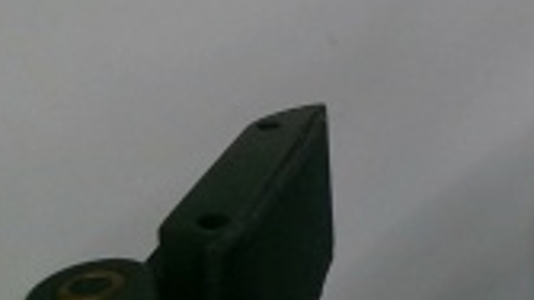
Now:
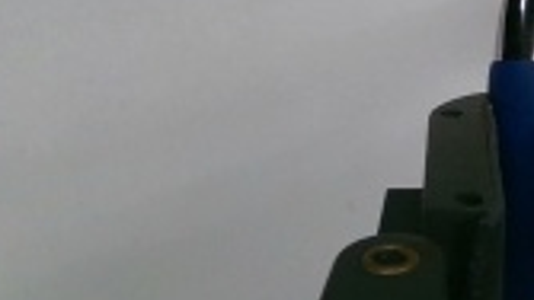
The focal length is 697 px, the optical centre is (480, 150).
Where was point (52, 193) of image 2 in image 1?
[20, 101]
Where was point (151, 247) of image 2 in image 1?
[132, 132]
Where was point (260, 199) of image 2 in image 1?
[232, 55]
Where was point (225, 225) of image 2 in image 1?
[202, 91]
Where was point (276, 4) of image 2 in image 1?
out of view
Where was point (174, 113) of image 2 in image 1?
out of view
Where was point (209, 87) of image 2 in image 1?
out of view
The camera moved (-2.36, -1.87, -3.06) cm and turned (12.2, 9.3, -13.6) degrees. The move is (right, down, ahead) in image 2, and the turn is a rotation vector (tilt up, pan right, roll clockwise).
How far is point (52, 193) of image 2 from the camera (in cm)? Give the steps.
Same point in image 1: (20, 101)
Lens distortion: small
Without the rotation = (20, 101) rotated by (-12.2, -9.3, 13.6) degrees = (-146, 117)
Disparity in x = -146 - 52 = -198 px
Pixels from centre = -146 - 480 = -626 px
Depth = (focal length * move right - pixels from centre * move ahead) / disparity = (697 * (-2.36) - (-626) * (-3.06)) / (-198) = (-1644.92 - 1915.56) / (-198) = -3560.48 / (-198) = 18.0 cm
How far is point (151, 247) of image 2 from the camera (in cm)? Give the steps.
Same point in image 1: (132, 132)
Lens distortion: small
Without the rotation = (132, 132) rotated by (-12.2, -9.3, 13.6) degrees = (-27, 181)
Disparity in x = -27 - 151 = -178 px
Pixels from centre = -27 - 480 = -507 px
Depth = (focal length * move right - pixels from centre * move ahead) / disparity = (697 * (-2.36) - (-507) * (-3.06)) / (-178) = (-1644.92 - 1551.42) / (-178) = -3196.34 / (-178) = 18.0 cm
